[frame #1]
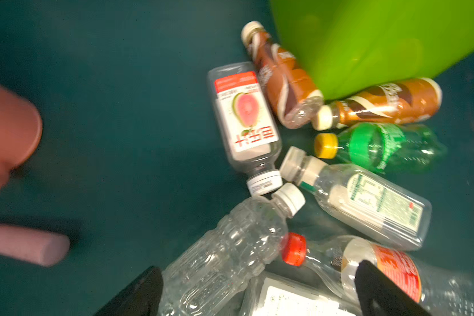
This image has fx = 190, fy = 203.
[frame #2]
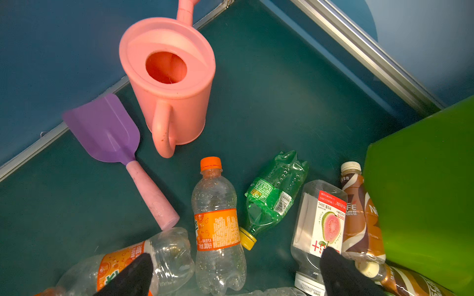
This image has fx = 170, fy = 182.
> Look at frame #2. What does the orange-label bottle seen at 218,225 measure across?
0.052m
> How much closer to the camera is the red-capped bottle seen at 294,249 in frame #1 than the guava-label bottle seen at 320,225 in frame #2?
0.056m
